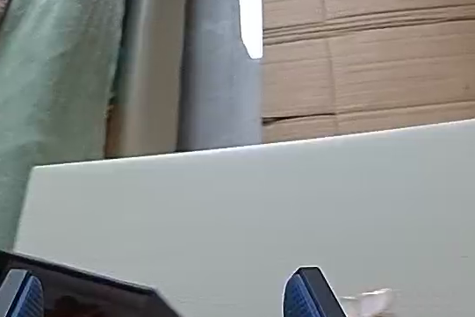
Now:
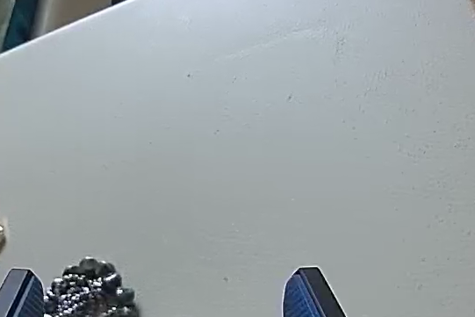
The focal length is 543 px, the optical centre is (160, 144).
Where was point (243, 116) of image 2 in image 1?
out of view
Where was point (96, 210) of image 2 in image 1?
out of view
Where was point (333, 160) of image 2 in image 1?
out of view
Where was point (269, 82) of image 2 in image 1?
out of view
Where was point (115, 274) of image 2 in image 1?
out of view
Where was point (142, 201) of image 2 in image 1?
out of view
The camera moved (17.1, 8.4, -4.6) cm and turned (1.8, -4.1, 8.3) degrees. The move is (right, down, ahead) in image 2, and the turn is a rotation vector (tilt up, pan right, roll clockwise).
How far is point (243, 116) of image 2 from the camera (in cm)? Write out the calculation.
In image 1: out of view, so can't triangulate
Depth ≈ 26.7 cm
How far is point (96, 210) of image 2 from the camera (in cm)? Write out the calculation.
In image 1: out of view, so can't triangulate
Depth ≈ 28.2 cm
